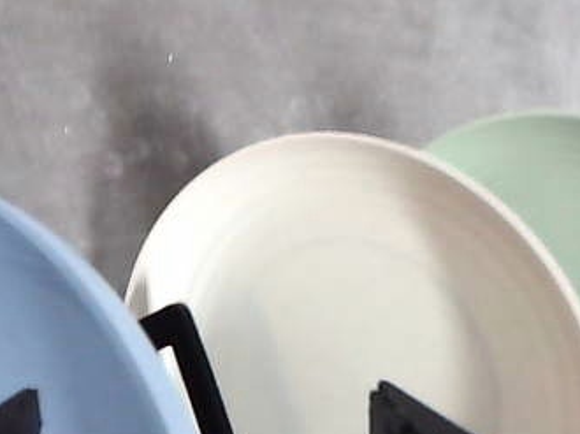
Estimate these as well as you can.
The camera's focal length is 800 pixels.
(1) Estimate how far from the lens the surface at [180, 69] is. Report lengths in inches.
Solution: 19.0 inches
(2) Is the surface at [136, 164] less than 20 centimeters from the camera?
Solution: no
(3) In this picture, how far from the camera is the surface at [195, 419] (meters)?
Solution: 0.333 meters
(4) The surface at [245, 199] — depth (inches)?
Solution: 13.7 inches
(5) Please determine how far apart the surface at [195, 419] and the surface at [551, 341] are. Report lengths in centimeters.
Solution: 14.5 centimeters
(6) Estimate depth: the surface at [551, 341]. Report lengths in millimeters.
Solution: 273 millimeters
